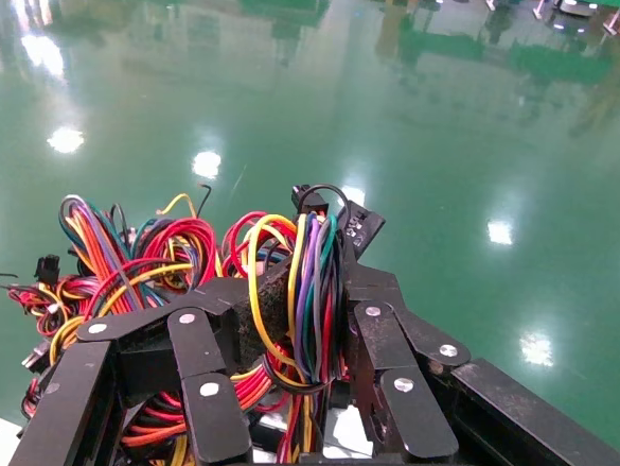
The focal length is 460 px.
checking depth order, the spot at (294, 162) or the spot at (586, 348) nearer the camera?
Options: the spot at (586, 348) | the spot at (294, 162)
the spot at (586, 348)
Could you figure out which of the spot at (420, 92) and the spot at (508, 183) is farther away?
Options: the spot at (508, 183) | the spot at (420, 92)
the spot at (420, 92)
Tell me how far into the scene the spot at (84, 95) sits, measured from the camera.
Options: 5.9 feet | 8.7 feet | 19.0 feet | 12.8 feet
8.7 feet
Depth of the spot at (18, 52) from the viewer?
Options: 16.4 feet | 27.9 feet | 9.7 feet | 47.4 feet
9.7 feet
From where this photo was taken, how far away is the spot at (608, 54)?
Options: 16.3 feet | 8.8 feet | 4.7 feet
16.3 feet
